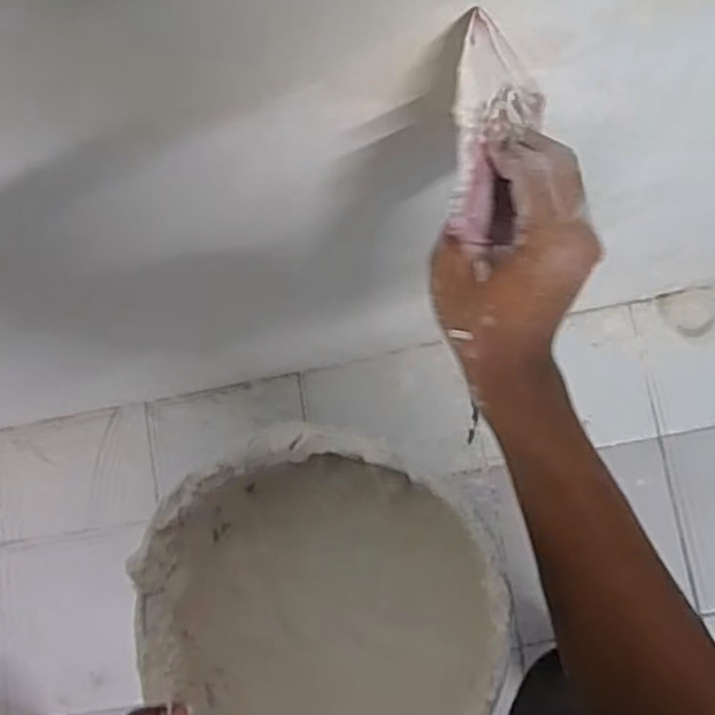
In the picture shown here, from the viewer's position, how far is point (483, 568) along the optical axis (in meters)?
0.388

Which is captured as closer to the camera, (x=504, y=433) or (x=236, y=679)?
(x=504, y=433)

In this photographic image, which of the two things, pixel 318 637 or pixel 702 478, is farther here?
pixel 702 478

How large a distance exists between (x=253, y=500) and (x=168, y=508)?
6.8 cm

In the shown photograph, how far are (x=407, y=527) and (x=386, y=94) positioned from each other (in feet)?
0.812

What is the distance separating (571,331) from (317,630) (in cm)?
91.7

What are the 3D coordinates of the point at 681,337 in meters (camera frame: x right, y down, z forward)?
(0.542, -0.034, 1.205)

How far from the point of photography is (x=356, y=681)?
0.432 metres

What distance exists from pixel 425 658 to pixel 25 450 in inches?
43.44

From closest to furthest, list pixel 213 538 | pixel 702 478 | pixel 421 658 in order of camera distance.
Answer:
1. pixel 421 658
2. pixel 213 538
3. pixel 702 478

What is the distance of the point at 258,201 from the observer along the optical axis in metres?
0.521

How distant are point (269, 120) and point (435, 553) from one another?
0.861 feet

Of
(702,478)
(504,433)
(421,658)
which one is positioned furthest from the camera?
(702,478)

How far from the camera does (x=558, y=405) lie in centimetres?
38.6

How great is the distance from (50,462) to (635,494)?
3.268 ft

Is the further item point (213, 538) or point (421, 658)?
point (213, 538)

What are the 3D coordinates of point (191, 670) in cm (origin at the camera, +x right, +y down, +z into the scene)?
(-9.0, 17.5, 44.7)

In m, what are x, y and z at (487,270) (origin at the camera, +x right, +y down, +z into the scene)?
(0.065, -0.043, 0.360)

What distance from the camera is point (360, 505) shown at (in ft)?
1.519

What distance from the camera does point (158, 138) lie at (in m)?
0.418

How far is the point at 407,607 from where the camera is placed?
442mm

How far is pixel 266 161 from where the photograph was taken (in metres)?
0.461

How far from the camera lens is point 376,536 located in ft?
1.503
